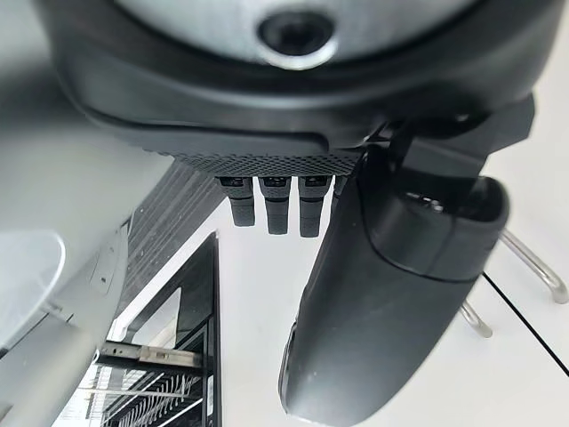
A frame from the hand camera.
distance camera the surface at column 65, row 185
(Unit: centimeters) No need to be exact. 10cm.
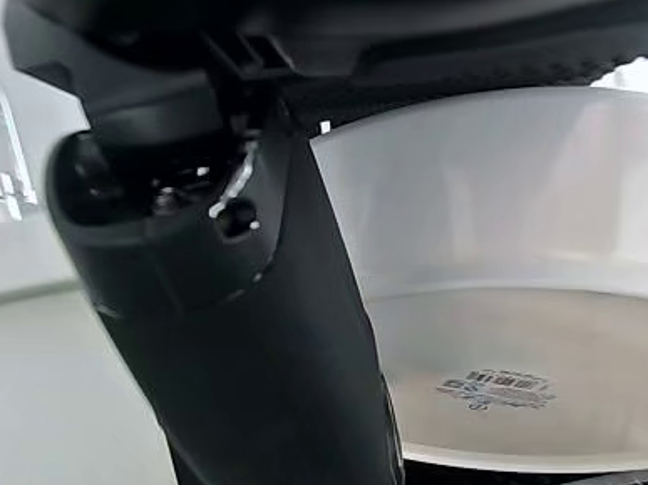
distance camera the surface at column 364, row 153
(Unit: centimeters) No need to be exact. 12cm.
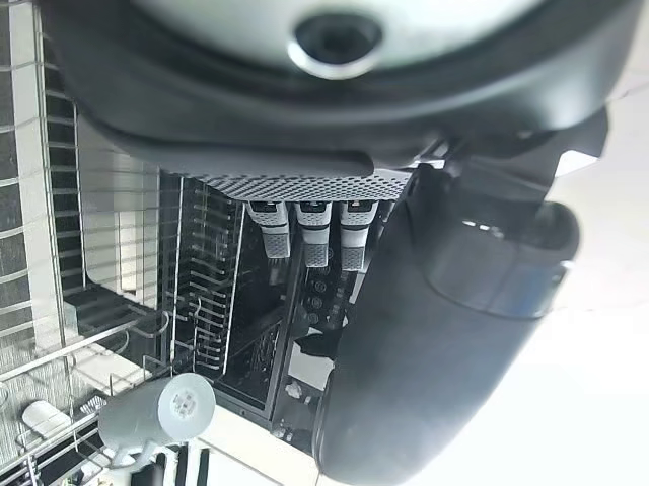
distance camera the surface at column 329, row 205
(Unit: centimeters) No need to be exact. 16cm.
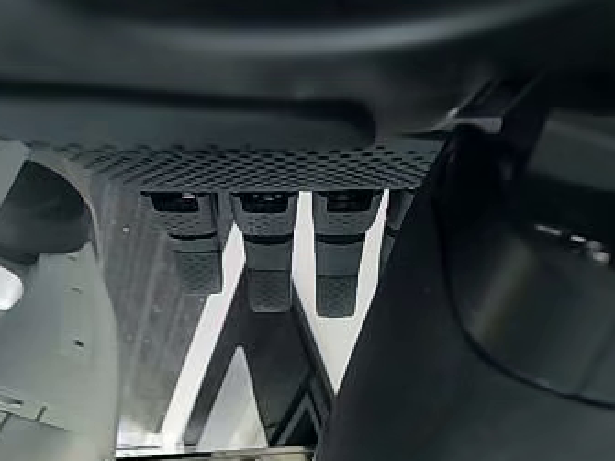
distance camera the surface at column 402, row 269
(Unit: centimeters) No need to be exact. 6cm.
